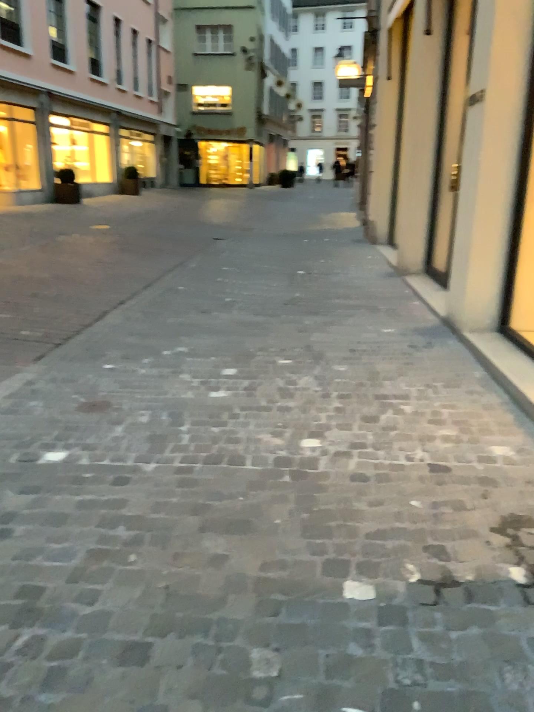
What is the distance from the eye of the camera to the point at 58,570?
196 centimetres

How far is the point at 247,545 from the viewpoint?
2064 mm

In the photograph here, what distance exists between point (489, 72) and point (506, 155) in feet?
1.81

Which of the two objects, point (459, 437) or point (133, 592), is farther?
point (459, 437)

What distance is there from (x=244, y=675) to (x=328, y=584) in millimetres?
425

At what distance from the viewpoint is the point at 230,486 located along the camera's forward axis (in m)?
2.45

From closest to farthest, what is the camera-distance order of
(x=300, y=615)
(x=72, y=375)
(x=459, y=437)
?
(x=300, y=615), (x=459, y=437), (x=72, y=375)

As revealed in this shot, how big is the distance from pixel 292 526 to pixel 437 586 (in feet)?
1.83

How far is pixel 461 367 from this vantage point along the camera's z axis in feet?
12.6

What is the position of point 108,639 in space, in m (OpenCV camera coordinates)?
(-0.44, 0.81, 1.66)

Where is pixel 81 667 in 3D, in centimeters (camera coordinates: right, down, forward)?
(-49, 84, 157)

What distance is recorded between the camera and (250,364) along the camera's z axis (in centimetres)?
395

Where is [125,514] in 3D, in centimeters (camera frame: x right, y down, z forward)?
(-53, 63, 226)

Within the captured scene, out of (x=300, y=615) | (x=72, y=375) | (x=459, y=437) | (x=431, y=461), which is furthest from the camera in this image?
(x=72, y=375)

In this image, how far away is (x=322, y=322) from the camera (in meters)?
4.99

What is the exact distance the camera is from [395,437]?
9.49 ft

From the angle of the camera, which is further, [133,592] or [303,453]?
[303,453]

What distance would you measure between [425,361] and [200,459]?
191cm

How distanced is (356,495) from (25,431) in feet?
5.69

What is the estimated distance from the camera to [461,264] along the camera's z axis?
4.32m

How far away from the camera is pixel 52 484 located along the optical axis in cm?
251

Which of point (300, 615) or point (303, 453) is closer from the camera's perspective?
point (300, 615)

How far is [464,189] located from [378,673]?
357 centimetres
